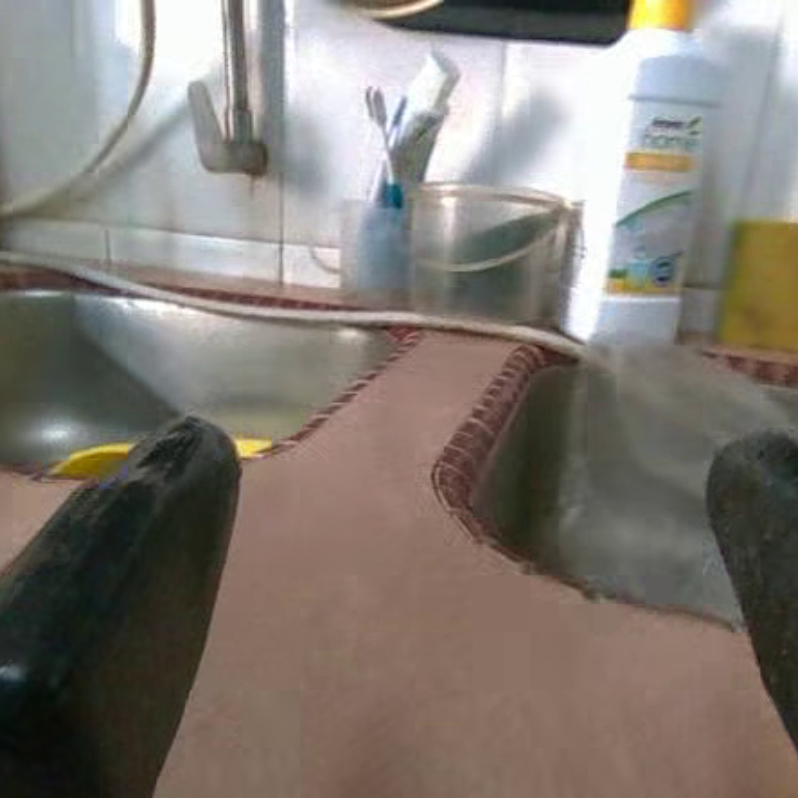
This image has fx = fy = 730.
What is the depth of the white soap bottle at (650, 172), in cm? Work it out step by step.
True size ~ 6.2 cm
Edges: (608, 165), (698, 181)
Size in the image = sqrt((698 - 608)**2 + (181 - 165)**2) = 91 px
Distance from the camera = focal length * true size / size in the image = 730 * 6.2 / 91 = 49.7 cm
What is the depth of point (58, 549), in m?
0.066
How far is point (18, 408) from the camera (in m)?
0.644
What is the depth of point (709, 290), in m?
0.559
